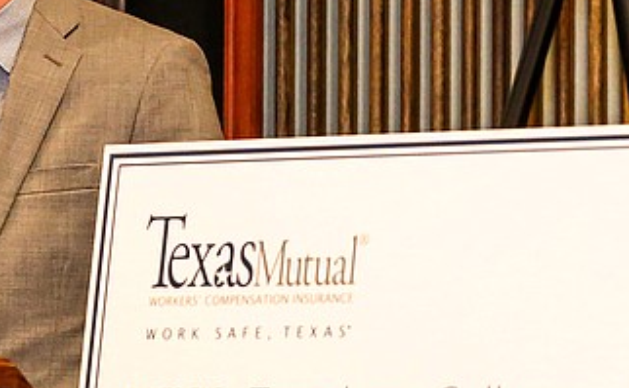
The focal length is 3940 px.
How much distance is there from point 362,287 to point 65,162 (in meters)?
1.45

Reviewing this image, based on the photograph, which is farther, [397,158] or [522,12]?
[522,12]

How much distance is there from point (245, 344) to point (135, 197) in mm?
257

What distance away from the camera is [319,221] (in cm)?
361

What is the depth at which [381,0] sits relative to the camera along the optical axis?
679cm

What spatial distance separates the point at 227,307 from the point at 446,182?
0.80ft

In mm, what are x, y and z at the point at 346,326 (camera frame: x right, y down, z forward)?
(29, 119, 3522)

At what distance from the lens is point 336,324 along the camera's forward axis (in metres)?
3.53

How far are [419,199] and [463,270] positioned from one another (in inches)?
4.2

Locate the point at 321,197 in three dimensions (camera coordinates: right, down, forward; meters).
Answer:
(0.01, 0.00, 3.63)

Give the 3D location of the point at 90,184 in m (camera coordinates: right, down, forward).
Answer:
(-0.28, -0.01, 4.95)

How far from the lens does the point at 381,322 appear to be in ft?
11.5

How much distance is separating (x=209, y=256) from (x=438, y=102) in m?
3.06

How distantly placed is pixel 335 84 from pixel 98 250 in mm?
3068

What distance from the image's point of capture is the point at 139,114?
5120 millimetres

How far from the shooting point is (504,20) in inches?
263

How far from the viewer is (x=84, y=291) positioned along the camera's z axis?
4.90m

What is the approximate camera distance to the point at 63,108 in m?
5.03

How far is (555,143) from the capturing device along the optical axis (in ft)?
11.5

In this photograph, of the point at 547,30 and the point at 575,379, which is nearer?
the point at 575,379

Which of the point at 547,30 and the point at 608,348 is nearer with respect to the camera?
the point at 608,348
